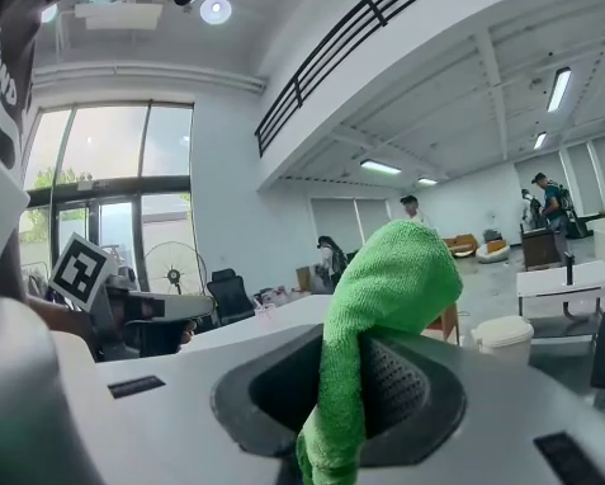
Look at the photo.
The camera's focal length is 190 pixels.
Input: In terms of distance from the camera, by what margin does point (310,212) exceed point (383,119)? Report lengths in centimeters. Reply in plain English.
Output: My estimate is 209 centimetres.
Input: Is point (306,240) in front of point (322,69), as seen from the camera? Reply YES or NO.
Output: NO
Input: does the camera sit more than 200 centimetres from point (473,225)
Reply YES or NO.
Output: YES
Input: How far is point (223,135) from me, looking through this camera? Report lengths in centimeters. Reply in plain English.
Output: I'd say 339 centimetres.
